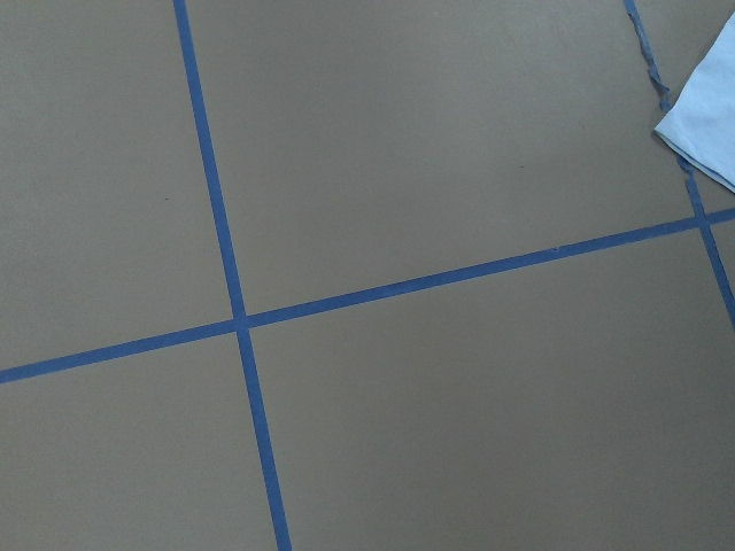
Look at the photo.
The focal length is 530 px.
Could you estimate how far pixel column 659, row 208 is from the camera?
46.2 centimeters

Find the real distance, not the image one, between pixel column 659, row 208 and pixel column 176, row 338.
42.0 centimeters

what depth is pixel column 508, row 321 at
43.8 centimeters

